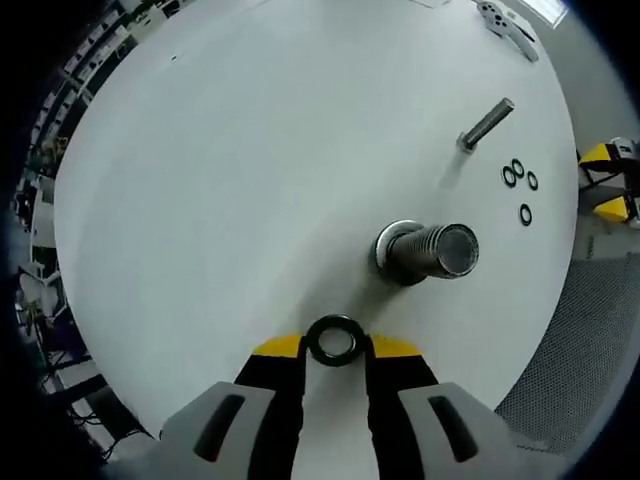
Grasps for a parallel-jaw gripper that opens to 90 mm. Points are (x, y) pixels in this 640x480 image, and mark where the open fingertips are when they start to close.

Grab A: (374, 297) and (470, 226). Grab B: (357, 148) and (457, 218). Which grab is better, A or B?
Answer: A

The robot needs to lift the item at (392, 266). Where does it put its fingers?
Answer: [[409, 211], [433, 293]]

